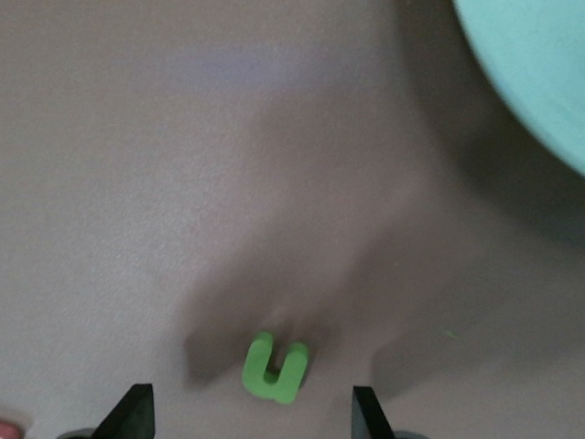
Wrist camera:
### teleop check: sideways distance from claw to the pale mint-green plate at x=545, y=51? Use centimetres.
8.9 cm to the right

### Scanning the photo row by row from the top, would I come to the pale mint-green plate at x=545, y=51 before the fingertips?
yes

